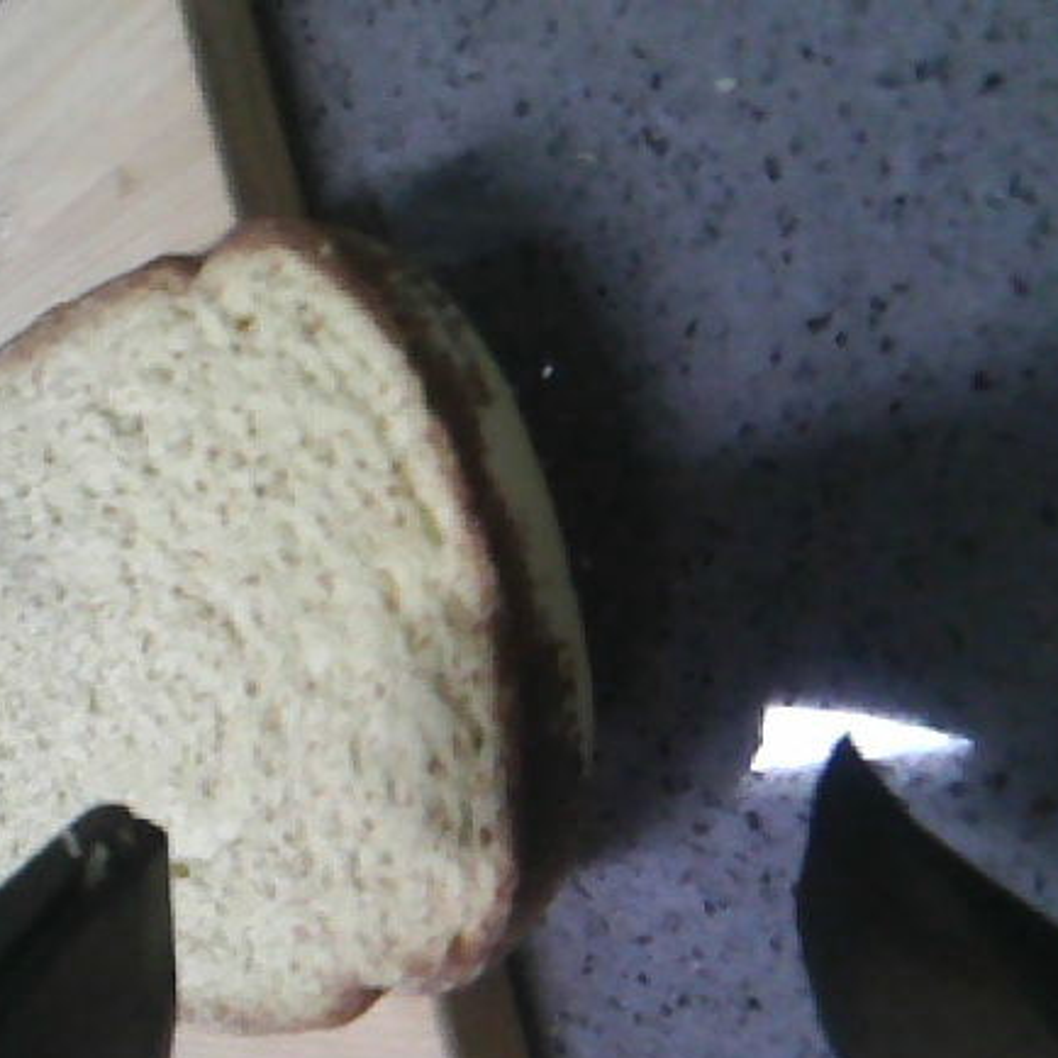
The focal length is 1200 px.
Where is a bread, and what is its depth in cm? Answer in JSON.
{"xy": [205, 610], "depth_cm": 17.5}
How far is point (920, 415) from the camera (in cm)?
14.1
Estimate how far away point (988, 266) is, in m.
0.135
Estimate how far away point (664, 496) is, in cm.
16.3
